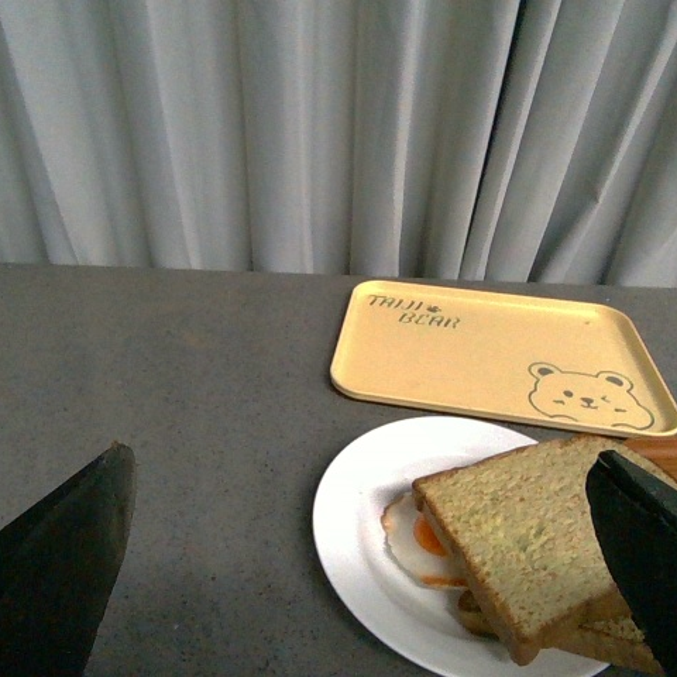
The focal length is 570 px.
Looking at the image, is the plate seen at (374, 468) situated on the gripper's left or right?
right
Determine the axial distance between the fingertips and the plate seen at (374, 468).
23.1 centimetres
